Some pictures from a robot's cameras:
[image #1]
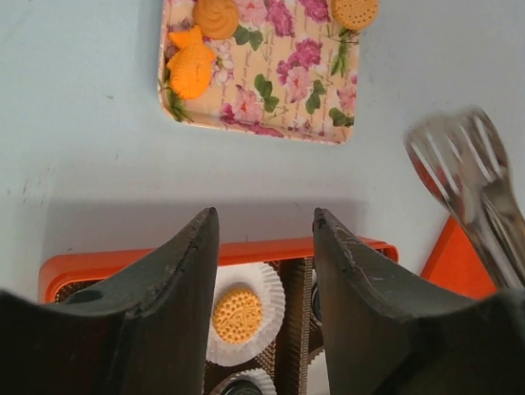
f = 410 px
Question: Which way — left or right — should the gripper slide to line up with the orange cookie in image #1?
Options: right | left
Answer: right

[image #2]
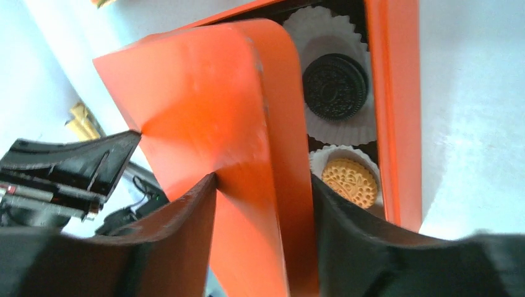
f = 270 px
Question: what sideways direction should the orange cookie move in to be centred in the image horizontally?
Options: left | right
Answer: left

